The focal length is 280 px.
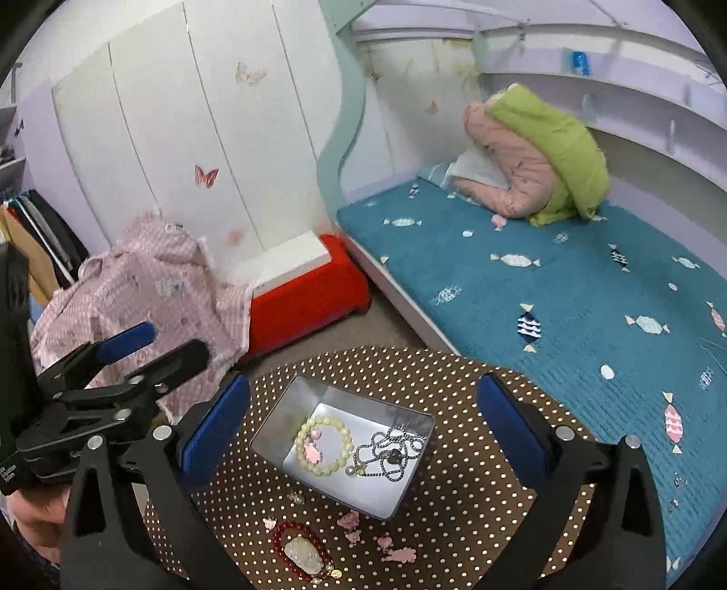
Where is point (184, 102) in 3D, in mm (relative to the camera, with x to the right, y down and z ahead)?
(-785, -848, 820)

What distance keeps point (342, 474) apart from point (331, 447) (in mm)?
33

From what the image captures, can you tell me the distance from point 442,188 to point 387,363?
1.236 meters

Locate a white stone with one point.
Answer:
(301, 549)

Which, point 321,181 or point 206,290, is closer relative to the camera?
point 206,290

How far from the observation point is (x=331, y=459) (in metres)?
0.251

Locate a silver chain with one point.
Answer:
(391,454)

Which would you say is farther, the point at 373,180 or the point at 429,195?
the point at 373,180

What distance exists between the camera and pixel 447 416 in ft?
0.856

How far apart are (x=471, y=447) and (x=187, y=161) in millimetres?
1393

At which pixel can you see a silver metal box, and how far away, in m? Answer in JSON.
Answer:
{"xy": [272, 430], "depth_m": 0.237}

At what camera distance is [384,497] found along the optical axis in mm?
211

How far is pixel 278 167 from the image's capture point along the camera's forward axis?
3.877 feet

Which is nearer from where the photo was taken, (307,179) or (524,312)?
(524,312)

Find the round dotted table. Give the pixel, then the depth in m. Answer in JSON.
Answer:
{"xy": [454, 521], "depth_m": 0.177}

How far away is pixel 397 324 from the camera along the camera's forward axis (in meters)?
1.304

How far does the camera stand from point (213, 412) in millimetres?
78

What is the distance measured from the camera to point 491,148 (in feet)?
3.154

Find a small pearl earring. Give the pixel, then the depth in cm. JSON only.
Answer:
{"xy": [296, 498], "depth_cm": 21.9}

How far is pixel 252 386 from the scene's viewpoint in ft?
1.141

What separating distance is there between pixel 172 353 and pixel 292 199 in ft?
4.304

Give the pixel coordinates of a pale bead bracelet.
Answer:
[323, 444]

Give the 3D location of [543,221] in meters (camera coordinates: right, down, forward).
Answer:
(0.713, -0.293, 0.916)
